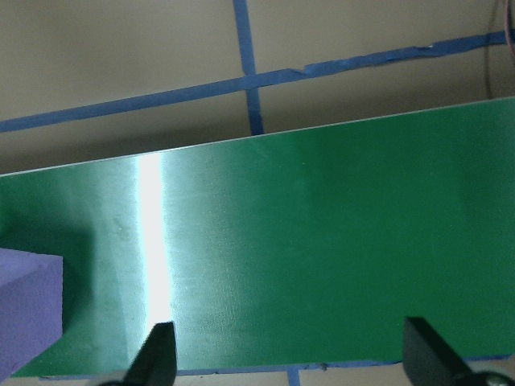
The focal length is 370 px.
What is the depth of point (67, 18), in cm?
29.4
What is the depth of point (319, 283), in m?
0.23
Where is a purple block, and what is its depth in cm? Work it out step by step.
Position in the image: (30, 277)
Opposite edges: (31, 253), (31, 359)
Size in pixels = 359 - 253 = 106 px
Actual size ≈ 6.8 cm
Depth = focal length · actual size / size in pixels = 370 · 6.8 / 106 = 23.7 cm
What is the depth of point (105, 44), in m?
0.29
